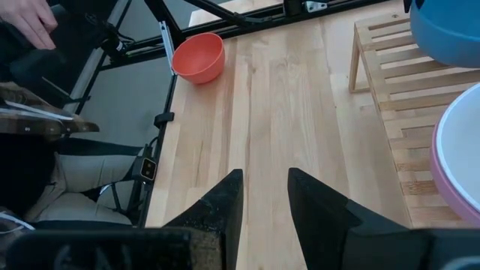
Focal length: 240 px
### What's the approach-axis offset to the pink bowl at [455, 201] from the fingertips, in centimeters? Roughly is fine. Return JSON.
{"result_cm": 7}

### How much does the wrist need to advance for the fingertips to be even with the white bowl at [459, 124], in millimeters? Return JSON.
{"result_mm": 107}

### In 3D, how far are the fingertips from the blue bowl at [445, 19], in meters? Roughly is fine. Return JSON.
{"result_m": 0.38}

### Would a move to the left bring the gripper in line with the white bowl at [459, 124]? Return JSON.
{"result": false}

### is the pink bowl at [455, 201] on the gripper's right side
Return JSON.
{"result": true}

